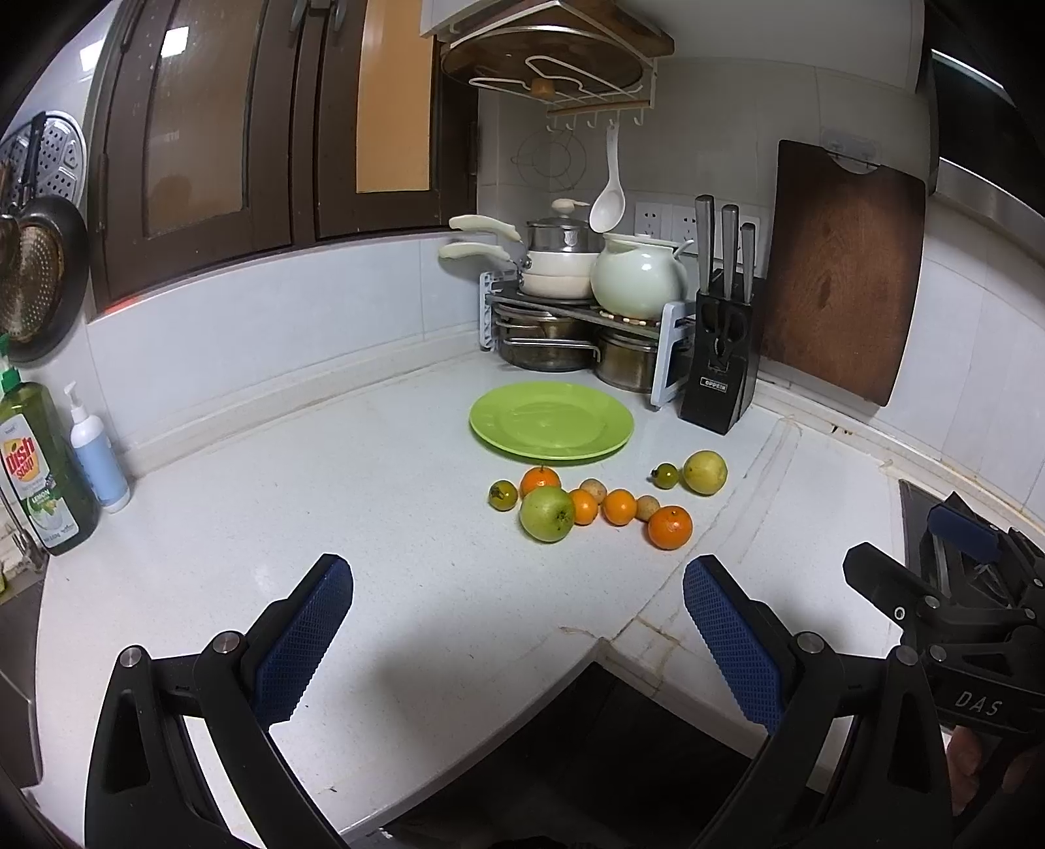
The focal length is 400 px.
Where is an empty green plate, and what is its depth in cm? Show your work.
Location: (552, 423)
Edges: (468, 411), (633, 431)
Apparent span = sqrt((633 - 468)^2 + (431 - 411)^2) = 166 px
Real span ≈ 22.3 cm
Distance from the camera = focal length * real span / apparent span = 400 * 22.3 / 166 = 53.7 cm
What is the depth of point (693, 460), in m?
0.419
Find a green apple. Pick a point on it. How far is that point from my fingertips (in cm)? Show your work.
Where the fingertips would meet: pixel (517, 548), depth ≈ 13.1 cm
Green apple: pixel (546, 513), depth ≈ 34.5 cm
Ahead = object depth - fingertip depth = 34.5 - 13.1 = 21.4 cm
Right of the fingertips ≈ 2.6 cm
Down from the fingertips ≈ 2.6 cm
Distance = sqrt(ahead^2 + right^2 + down^2) = sqrt(21.4^2 + 2.6^2 + 2.6^2) = 21.7 cm
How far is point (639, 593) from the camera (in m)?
0.310
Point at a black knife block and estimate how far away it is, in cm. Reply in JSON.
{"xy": [722, 386], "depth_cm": 52.7}
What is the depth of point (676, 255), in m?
0.529
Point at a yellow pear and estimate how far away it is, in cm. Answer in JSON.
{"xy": [704, 471], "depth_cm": 40.6}
